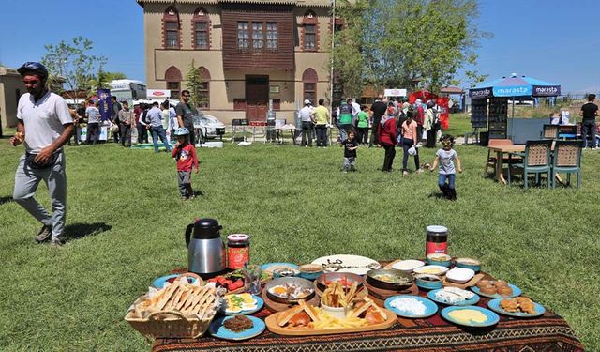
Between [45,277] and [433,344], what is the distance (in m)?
4.34

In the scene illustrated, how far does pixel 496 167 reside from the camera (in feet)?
36.4

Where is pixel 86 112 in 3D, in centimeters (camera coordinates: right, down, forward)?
(-877, -262, 2006)

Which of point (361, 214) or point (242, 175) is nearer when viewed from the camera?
point (361, 214)

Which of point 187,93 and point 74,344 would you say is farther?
point 187,93

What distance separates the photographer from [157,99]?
25688 millimetres

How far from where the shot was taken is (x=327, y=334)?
7.87ft

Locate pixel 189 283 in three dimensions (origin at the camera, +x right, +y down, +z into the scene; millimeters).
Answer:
(-627, 614, 2779)

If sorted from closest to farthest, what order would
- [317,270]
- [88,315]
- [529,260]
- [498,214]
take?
[317,270] → [88,315] → [529,260] → [498,214]

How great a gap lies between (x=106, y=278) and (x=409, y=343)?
3.80 metres

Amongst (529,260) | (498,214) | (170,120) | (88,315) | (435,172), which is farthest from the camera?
(170,120)

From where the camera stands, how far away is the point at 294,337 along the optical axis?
93.2 inches

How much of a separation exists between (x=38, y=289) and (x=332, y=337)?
3699 millimetres

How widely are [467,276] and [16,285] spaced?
4372mm

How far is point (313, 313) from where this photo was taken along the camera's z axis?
255 centimetres

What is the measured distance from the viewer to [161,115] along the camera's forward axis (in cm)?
1623

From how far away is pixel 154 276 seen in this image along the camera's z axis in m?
5.20

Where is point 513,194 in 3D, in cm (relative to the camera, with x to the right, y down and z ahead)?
(414, 36, 948)

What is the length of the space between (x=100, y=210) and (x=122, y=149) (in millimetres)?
10176

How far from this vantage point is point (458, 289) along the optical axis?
2.95 m

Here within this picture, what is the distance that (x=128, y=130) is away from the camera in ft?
63.3

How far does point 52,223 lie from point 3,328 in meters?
2.39

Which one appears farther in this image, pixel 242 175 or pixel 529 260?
pixel 242 175
